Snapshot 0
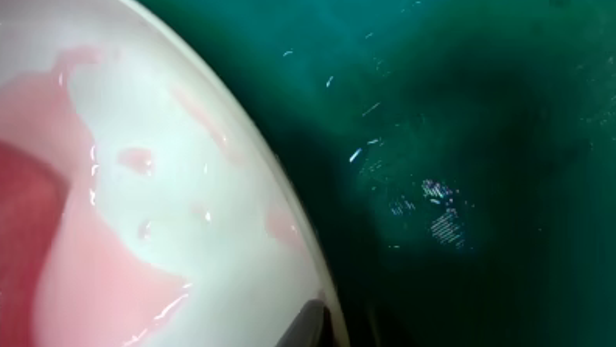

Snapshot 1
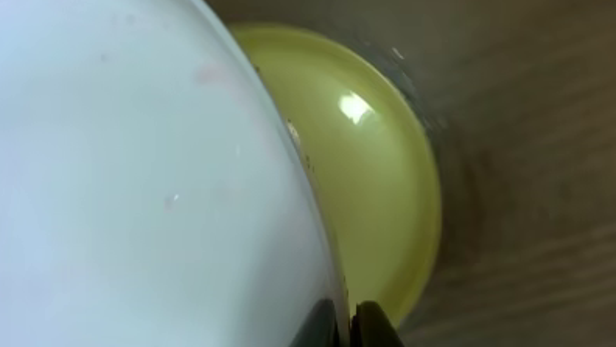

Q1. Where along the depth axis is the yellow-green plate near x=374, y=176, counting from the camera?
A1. roughly 26.9 cm

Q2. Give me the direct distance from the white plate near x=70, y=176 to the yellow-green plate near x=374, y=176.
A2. roughly 17.6 cm

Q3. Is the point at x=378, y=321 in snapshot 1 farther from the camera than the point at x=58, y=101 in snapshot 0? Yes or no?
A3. no

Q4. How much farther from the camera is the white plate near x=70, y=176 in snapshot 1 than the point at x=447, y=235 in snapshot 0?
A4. 2.5 cm

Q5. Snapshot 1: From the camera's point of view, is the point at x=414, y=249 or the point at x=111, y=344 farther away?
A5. the point at x=414, y=249

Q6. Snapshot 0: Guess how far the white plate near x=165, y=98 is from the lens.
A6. roughly 10.9 cm

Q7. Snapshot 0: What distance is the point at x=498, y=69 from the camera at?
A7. roughly 8.7 cm

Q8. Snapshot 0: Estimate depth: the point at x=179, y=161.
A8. roughly 10.8 cm

